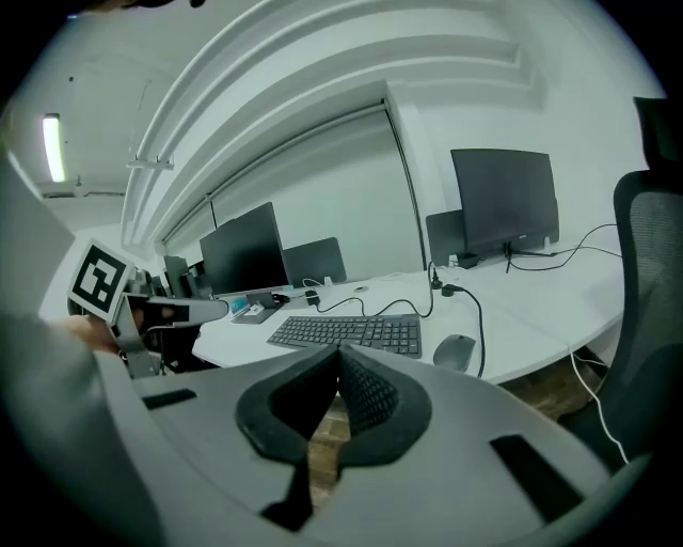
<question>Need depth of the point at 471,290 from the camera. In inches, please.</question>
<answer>Approx. 17.0 in</answer>
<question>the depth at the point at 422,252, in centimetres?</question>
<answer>Approx. 92.3 cm</answer>
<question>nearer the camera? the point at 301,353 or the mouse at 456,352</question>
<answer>The point at 301,353</answer>
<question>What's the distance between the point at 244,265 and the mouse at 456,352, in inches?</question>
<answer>Approx. 28.6 in</answer>
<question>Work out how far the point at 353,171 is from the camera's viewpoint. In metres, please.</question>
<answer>Approx. 0.910 m</answer>
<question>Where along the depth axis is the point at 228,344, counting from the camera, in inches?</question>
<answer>Approx. 18.5 in</answer>
